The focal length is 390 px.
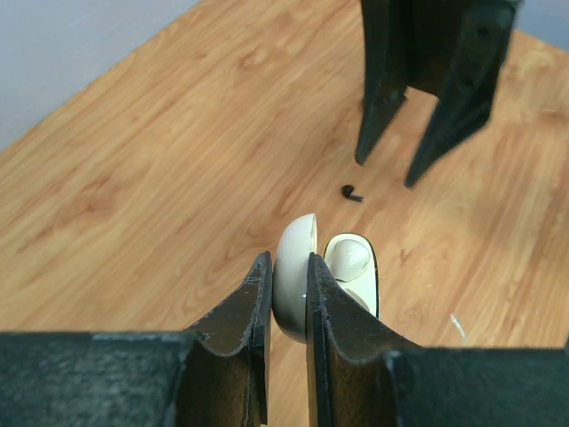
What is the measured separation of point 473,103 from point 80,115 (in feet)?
1.644

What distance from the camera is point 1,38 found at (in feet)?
1.433

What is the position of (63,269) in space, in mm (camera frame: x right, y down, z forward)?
(-250, 64, 439)

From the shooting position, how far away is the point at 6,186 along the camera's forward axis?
0.483 metres

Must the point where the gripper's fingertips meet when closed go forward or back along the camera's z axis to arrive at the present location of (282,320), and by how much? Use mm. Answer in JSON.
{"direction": "back", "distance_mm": 19}

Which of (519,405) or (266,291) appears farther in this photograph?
(266,291)

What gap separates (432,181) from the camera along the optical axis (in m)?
0.515

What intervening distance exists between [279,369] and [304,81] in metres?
0.410

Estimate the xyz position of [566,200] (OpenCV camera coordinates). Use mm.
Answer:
(387, -18, 511)

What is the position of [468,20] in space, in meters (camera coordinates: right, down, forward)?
(0.102, -0.107, 0.209)

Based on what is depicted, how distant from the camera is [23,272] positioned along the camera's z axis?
436 millimetres

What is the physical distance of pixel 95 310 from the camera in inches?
16.56

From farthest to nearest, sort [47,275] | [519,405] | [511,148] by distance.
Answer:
[511,148], [47,275], [519,405]

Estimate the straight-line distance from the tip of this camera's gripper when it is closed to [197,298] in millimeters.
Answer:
309

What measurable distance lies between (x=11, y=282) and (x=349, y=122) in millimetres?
466

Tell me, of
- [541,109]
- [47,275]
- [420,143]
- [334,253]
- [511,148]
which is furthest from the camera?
[541,109]

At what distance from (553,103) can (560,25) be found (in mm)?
184

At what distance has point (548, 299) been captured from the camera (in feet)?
1.470

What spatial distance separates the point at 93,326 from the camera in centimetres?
41.4

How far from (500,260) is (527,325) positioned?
0.080 meters

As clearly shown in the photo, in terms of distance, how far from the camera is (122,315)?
1.377 ft

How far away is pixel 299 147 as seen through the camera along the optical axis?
53.1cm

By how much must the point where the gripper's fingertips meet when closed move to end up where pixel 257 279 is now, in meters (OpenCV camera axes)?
(-0.011, 0.001, -0.036)

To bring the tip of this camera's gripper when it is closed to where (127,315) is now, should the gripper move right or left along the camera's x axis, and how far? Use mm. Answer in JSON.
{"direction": "left", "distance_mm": 173}

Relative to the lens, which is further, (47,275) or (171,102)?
(171,102)

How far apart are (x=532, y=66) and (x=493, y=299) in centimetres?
42.6

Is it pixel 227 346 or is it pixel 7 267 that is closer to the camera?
pixel 227 346
